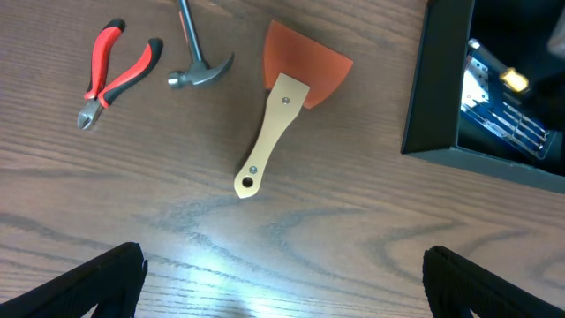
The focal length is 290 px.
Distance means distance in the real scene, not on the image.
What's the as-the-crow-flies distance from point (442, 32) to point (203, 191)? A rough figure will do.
287mm
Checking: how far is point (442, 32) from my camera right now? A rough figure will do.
285mm
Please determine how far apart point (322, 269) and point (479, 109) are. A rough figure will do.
248mm
